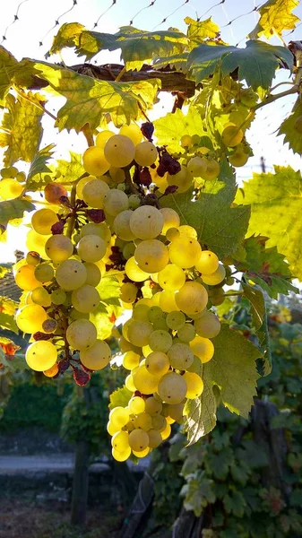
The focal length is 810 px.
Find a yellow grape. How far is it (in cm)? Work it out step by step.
Pixel: (151, 255)
Opposite edges: (137, 245), (165, 266)
Size in pixels = √((165 − 137)² + (266 − 245)²) = 35 px
Real size ≈ 1.6 cm
Depth = focal length × real size ÷ size in pixels = 810 × 1.6 ÷ 35 = 37.0 cm
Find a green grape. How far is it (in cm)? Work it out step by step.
Pixel: (81, 334)
Opposite edges: (75, 349), (87, 319)
Size in pixels = √((87 − 75)² + (349 − 319)²) = 32 px
Real size ≈ 1.5 cm
Depth = focal length × real size ÷ size in pixels = 810 × 1.5 ÷ 32 = 38.0 cm
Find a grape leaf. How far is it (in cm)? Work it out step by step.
Pixel: (123, 40)
Opposite edges: (55, 40), (184, 46)
Size in pixels = √((184 − 55)² + (46 − 40)²) = 129 px
Real size ≈ 7.4 cm
Depth = focal length × real size ÷ size in pixels = 810 × 7.4 ÷ 129 = 46.5 cm
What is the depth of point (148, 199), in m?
0.383
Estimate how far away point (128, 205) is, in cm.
38.1
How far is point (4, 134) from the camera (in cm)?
48.2
